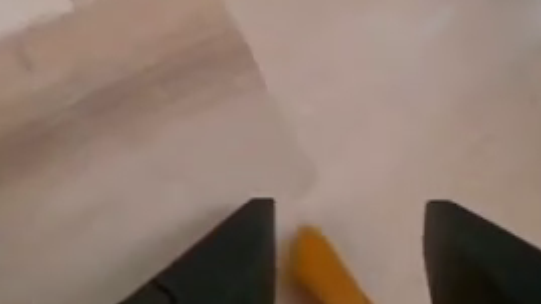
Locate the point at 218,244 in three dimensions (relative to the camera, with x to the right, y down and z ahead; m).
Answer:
(-0.007, 0.012, 0.087)

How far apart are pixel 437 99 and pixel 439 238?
0.05 meters

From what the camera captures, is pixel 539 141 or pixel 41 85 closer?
pixel 41 85

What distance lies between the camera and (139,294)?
0.07 meters

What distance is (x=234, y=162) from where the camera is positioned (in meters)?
0.12

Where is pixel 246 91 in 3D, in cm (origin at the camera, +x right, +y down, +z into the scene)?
(-0.4, -1.1, 11.9)

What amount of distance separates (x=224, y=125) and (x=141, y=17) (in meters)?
0.02

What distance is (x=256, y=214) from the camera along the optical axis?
99mm

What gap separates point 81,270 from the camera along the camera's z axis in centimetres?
10.0

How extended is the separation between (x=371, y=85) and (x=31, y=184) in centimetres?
6.9

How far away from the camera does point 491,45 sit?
154mm

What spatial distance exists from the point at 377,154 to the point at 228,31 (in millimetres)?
39

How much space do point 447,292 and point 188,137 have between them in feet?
0.16

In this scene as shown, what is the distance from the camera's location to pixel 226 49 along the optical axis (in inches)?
4.68

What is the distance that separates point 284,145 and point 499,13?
0.07 meters

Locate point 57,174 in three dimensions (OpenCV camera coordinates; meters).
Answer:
(-0.032, 0.003, 0.101)

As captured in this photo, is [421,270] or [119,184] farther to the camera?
[421,270]

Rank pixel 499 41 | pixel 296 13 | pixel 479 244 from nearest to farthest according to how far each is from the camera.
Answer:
pixel 479 244 < pixel 296 13 < pixel 499 41

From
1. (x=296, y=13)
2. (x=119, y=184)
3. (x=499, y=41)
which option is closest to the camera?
(x=119, y=184)

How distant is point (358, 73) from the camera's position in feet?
0.44

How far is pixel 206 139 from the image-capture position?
114 mm

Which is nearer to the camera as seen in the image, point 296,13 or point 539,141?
point 296,13

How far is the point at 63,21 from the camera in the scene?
4.15 inches
